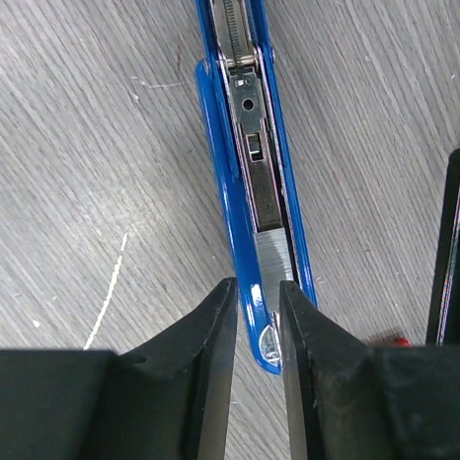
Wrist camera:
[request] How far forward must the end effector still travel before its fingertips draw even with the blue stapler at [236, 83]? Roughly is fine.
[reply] Roughly 5 cm
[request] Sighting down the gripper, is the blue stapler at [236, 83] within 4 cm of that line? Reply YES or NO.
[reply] NO
